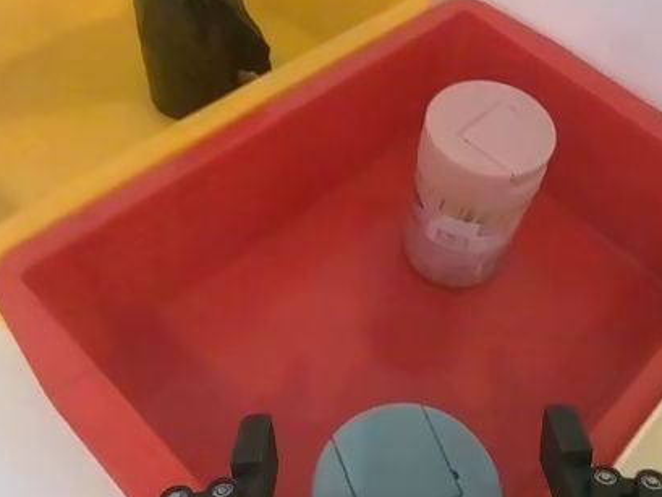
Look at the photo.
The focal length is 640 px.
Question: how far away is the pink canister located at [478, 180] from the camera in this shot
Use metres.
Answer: Around 0.225 m.

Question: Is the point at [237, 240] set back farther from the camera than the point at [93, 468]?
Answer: Yep.

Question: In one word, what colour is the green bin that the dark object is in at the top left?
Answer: Yellow

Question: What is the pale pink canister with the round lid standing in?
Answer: It is standing in a red bin.

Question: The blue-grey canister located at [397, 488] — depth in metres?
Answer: Around 0.158 m.

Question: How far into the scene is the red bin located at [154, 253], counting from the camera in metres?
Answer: Around 0.248 m.

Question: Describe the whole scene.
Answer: A pale pink canister with a round lid stands inside a red bin, next to a yellow bin holding a dark object. At the bottom, a round blue-grey object with dark lines across it sits between two black gripper fingers.

